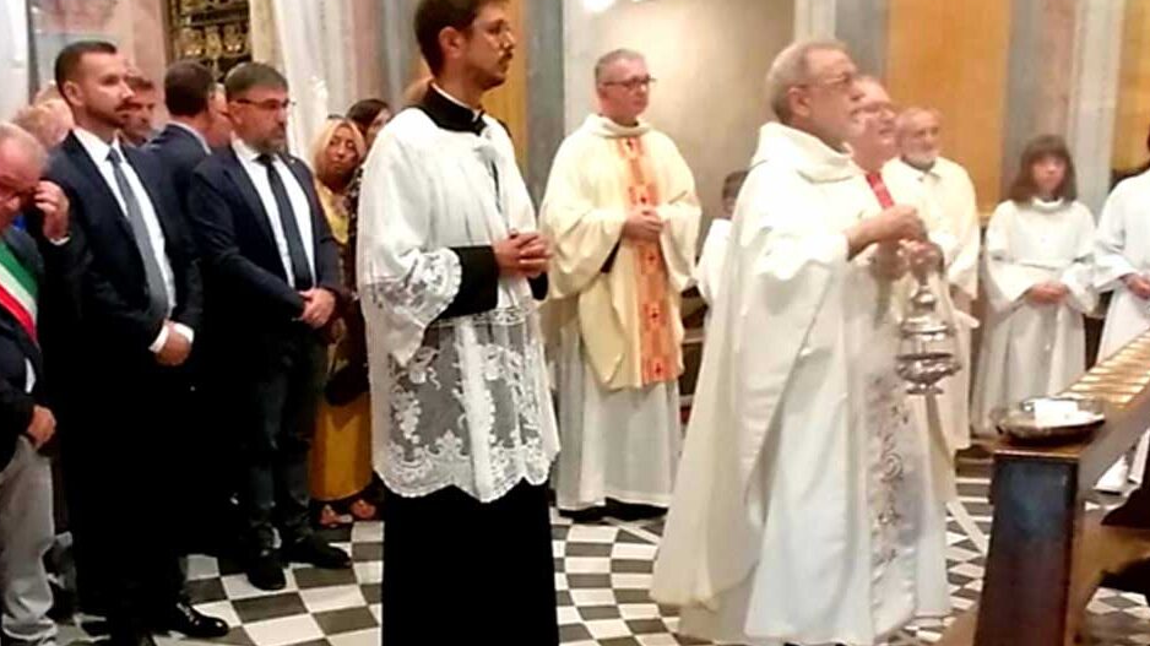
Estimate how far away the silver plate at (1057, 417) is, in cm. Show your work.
Edges: (997, 425), (1105, 416)
Physical size ≈ 17.4 cm
Apparent size = √((1105 - 997)² + (425 - 416)²) = 108 px
Focal length ≈ 1210 px
Distance = focal length · physical size / apparent size = 1210 · 17.4 / 108 = 194.9 cm
